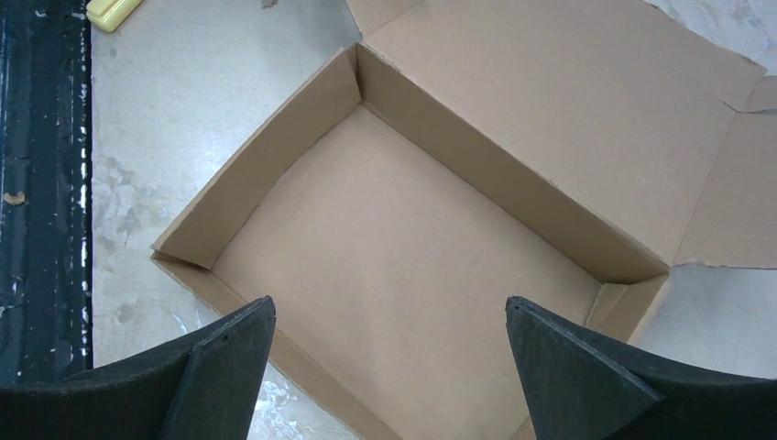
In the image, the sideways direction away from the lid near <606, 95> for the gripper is left.
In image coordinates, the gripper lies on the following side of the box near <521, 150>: left.
